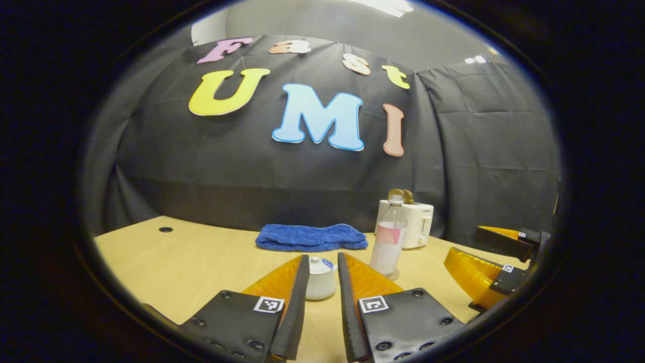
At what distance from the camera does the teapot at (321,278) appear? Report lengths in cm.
Estimated at 21.3 centimeters.
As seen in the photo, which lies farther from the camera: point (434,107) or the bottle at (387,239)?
Point (434,107) is the more distant one.
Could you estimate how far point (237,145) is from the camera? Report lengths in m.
Looks like 0.536 meters.
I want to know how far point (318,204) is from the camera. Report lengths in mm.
It's roughly 622 millimeters from the lens.
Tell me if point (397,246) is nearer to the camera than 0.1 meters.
No.
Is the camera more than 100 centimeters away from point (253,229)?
No.
